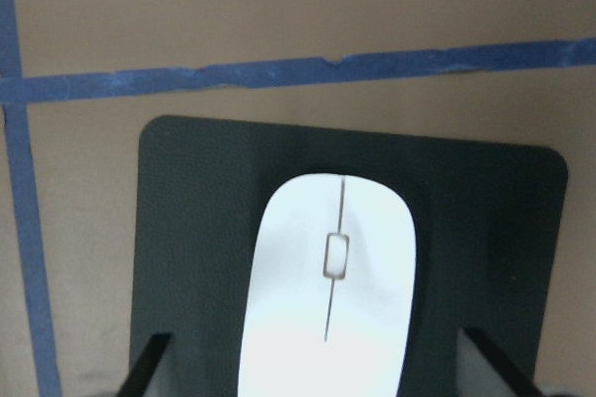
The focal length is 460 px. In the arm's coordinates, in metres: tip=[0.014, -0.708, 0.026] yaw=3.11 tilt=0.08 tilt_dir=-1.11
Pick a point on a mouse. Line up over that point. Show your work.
Mouse: pixel (331, 281)
Going straight down, the gripper lands at: (312, 327)
Error right in the picture ≈ 0.007 m
Error up in the picture ≈ 0.018 m
Picture right, in the arm's axes = (cos(yaw), sin(yaw)) = (cos(3.11), sin(3.11)) = (-1.000, 0.032)
Picture up, in the arm's axes = (-sin(yaw), cos(yaw)) = (-0.032, -1.000)
Move = error right × picture right + error up × picture up = 0.007 × (-1.000, 0.032) + 0.018 × (-0.032, -1.000) = (-0.008, -0.018) m
New position = tip + move = (0.014, -0.708) + (-0.008, -0.018) = (0.006, -0.726) m
Length of the move = √((-0.008)² + (-0.018)²) = 0.01970 m
Lined up already (within 0.02 m)? 0.01970 < 0.02, so yes
